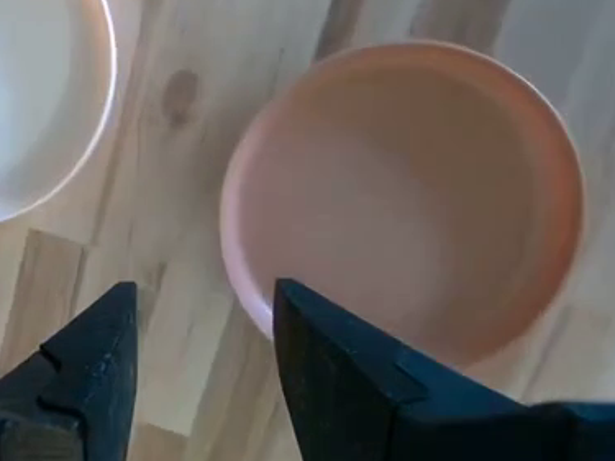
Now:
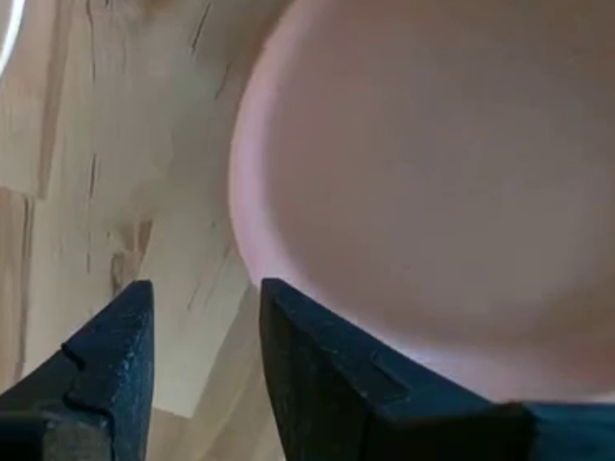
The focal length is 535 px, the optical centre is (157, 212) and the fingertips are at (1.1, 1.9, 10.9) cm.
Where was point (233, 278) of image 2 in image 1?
[221, 307]
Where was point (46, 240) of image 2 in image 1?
[92, 280]
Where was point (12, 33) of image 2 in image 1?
[101, 128]
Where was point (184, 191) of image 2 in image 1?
[189, 242]
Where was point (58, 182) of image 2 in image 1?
[106, 237]
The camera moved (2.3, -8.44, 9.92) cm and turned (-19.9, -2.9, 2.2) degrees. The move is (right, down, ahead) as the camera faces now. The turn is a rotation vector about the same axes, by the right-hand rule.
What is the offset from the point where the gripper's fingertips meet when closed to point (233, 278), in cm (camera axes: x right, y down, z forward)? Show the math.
Match in image 1: (221, 307)
Lens distortion: small
With the camera's turn undone = (221, 307) rotated by (19.9, 2.9, -2.2) degrees = (249, 116)
Disparity in y = 116 - 278 = -162 px
Pixels from centre = 116 - 212 = -96 px
Depth = (focal length * move down - pixels from centre * move ahead) / disparity = (535 * (-8.44) - (-96) * 9.92) / (-162) = (-4515.4 - (-952.32)) / (-162) = -3563.08 / (-162) = 22.0 cm
Right of the camera = (x - centre x) * depth / focal length = (233 - 157) * 22.0 / 535 = 3.1 cm
Down from the camera = (y - centre y) * depth / focal length = (278 - 212) * 22.0 / 535 = 2.7 cm
From the fingertips = (right, down, depth) - fingertips = (3.1, 2.7, 22.0) - (1.1, 1.9, 10.9) = (2.0, 0.8, 11.1) cm
Between the fingers? no
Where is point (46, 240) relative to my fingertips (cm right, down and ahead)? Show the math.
Match in image 1: (92, 280)
Lens distortion: small
With the camera's turn undone = (92, 280) rotated by (19.9, 2.9, -2.2) degrees = (118, 94)
Disparity in y = 94 - 240 = -146 px
Pixels from centre = 94 - 212 = -118 px
Depth = (focal length * move down - pixels from centre * move ahead) / disparity = (535 * (-8.44) - (-118) * 9.92) / (-146) = (-4515.4 - (-1170.56)) / (-146) = -3344.84 / (-146) = 22.9 cm
Right of the camera = (x - centre x) * depth / focal length = (46 - 157) * 22.9 / 535 = -4.8 cm
Down from the camera = (y - centre y) * depth / focal length = (240 - 212) * 22.9 / 535 = 1.2 cm
From the fingertips = (right, down, depth) - fingertips = (-4.8, 1.2, 22.9) - (1.1, 1.9, 10.9) = (-5.9, -0.7, 12.0) cm
Between the fingers? no
